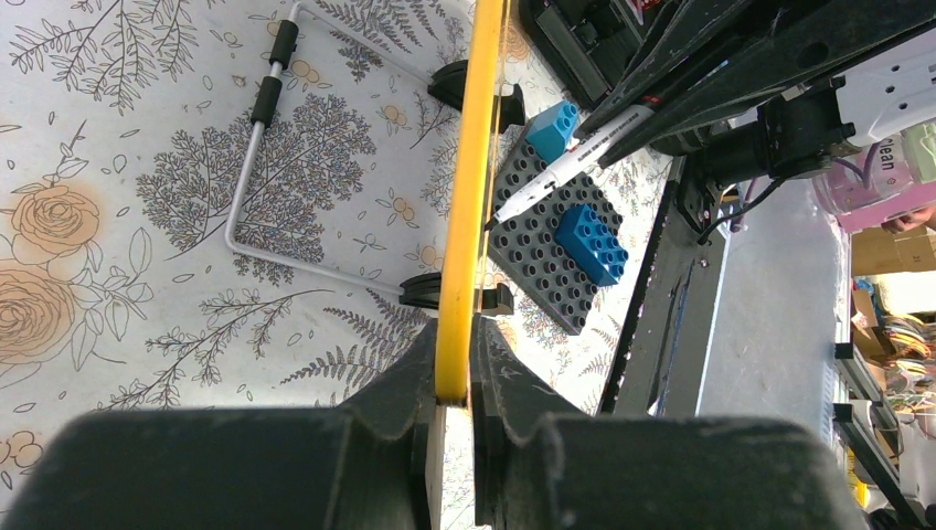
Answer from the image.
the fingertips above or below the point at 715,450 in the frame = above
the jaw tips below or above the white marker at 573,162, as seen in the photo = below
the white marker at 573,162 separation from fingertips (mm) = 86
